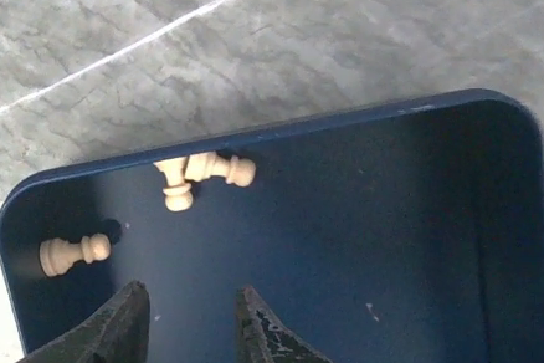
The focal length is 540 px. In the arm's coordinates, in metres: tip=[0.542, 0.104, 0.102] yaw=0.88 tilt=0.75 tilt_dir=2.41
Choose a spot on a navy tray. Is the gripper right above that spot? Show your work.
Navy tray: pixel (383, 234)
Going straight down, the gripper lands at: (192, 243)
Offset right in the image: about 0.083 m
Offset up in the image: about 0.004 m
Image right, in the arm's axes = (cos(yaw), sin(yaw)) = (cos(0.88), sin(0.88)) = (0.637, 0.771)
Image up, in the arm's axes = (-sin(yaw), cos(yaw)) = (-0.771, 0.637)
Move = offset right * image right + offset up * image up = 0.083 * (0.637, 0.771) + 0.004 * (-0.771, 0.637) = (0.050, 0.067) m
Target = tip + move = (0.542, 0.104) + (0.050, 0.067) = (0.592, 0.171) m
Distance to move = sqrt(0.050^2 + 0.067^2) = 0.084 m
Lined up (within 0.02 m)? 0.084 >= 0.02, so no
